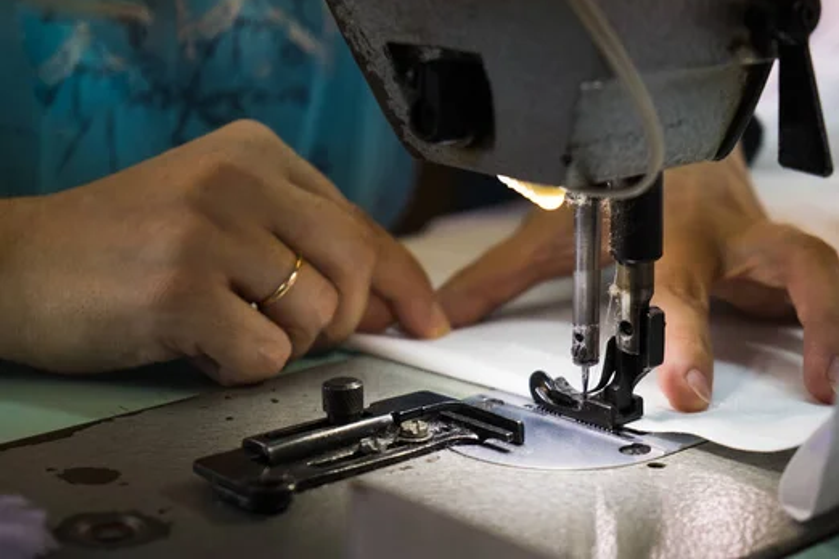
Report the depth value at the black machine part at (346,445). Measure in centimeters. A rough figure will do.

Its depth is about 51 cm.

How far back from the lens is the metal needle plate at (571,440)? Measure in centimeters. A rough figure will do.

Looks like 51 cm.

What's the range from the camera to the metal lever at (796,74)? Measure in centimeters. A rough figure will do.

Around 47 cm.

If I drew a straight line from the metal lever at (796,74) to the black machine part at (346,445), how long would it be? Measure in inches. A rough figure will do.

roughly 6 in

